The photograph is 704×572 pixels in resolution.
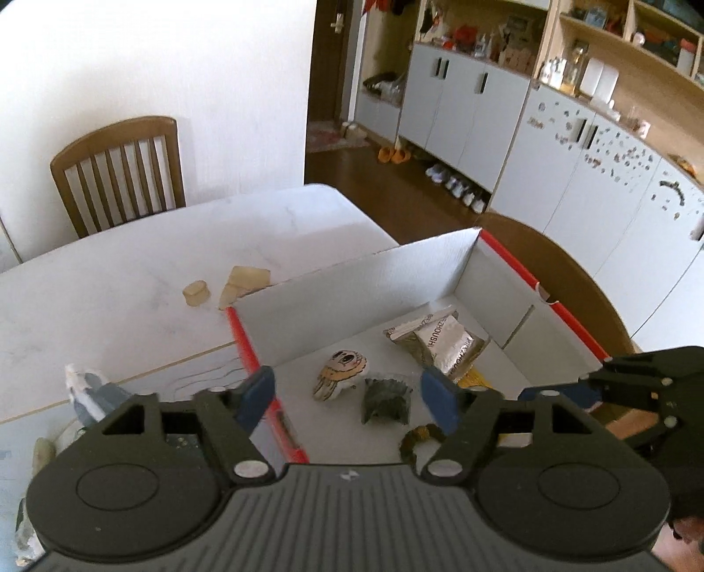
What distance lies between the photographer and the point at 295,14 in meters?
0.811

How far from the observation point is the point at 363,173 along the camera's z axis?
2213 millimetres

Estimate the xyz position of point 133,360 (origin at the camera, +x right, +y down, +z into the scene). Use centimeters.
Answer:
(-23.1, 7.0, 29.7)

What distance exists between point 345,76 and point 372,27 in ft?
1.799

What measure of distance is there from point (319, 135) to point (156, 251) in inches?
99.03

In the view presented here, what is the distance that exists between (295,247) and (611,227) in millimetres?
1625

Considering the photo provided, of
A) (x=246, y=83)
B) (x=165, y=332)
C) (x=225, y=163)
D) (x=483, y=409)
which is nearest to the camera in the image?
(x=483, y=409)

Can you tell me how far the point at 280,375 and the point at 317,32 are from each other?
289.2 cm

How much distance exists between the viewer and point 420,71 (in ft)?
6.230

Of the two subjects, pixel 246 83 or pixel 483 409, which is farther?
pixel 246 83

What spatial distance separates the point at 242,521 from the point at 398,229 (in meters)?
1.827

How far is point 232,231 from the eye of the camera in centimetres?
45.4

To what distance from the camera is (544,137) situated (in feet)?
4.543

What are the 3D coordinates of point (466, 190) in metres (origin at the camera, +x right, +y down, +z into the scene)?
(0.794, -0.704, 2.048)

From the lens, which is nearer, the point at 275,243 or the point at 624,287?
the point at 275,243

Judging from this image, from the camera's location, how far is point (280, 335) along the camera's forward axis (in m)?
0.283

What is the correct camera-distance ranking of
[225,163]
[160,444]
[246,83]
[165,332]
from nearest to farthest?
[160,444] < [165,332] < [246,83] < [225,163]

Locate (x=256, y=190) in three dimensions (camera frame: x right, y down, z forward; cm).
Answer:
(-37.4, -42.7, 126.7)

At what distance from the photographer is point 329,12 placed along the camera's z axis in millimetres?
1994

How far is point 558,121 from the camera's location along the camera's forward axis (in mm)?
1277

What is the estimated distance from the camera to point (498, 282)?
33.8 cm

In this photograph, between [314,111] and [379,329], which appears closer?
[379,329]

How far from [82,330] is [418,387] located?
400 mm
